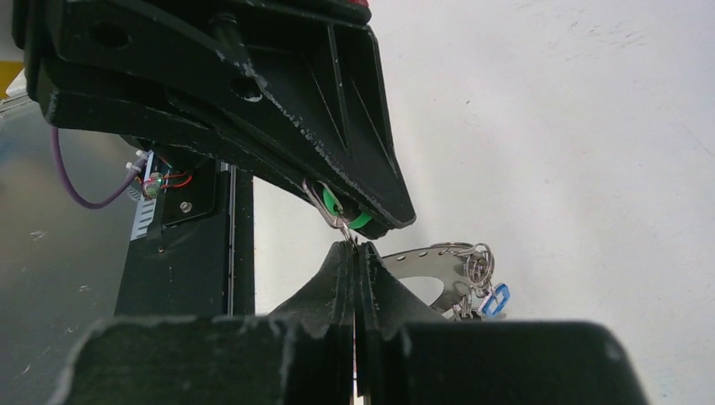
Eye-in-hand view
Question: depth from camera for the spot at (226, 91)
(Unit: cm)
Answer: 10.2 centimetres

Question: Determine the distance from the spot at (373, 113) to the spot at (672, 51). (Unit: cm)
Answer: 44.9 centimetres

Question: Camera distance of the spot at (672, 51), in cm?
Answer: 39.6 centimetres

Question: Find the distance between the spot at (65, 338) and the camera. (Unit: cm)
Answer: 39.5 centimetres

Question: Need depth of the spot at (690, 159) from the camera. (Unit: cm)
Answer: 32.7 centimetres

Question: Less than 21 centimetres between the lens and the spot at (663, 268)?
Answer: no

